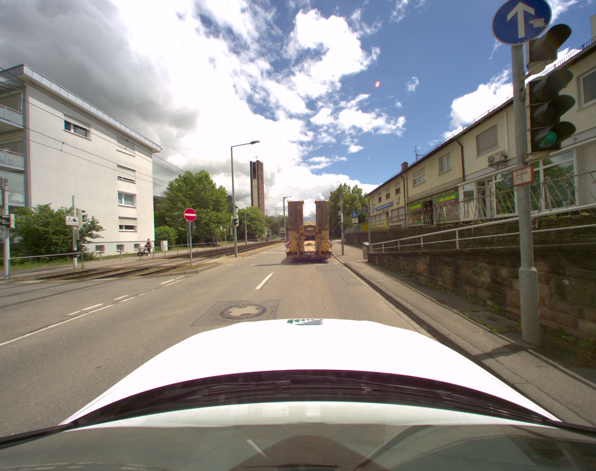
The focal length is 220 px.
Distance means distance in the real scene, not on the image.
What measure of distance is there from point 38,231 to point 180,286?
1625cm

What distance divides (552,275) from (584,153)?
419 inches

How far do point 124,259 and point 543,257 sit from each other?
23419 millimetres

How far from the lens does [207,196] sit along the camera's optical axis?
118 ft

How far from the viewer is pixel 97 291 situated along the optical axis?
6580 millimetres

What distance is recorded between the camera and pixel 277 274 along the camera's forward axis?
341 inches

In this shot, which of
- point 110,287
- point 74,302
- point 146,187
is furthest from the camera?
point 146,187

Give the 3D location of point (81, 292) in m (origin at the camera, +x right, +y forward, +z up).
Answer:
(-6.39, 6.45, -1.66)

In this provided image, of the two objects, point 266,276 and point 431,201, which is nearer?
point 266,276

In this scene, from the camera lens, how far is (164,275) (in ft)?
30.0

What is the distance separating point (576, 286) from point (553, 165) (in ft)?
36.0

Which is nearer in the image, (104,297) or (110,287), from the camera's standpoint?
(104,297)

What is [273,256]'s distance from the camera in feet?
55.3

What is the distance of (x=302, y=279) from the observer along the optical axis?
7665 mm

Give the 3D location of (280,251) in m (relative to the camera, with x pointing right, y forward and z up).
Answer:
(-2.18, 22.10, -1.68)

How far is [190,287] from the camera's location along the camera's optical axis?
6806 millimetres

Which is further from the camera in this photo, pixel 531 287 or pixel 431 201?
pixel 431 201

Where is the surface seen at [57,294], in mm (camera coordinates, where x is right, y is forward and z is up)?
(-6820, 6204, -1670)

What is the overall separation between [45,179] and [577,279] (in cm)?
2764

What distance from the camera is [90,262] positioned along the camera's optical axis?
1598 cm

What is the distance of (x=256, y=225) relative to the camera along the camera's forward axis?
235 feet

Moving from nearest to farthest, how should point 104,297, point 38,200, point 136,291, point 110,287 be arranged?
point 104,297
point 136,291
point 110,287
point 38,200

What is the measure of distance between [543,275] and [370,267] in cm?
647
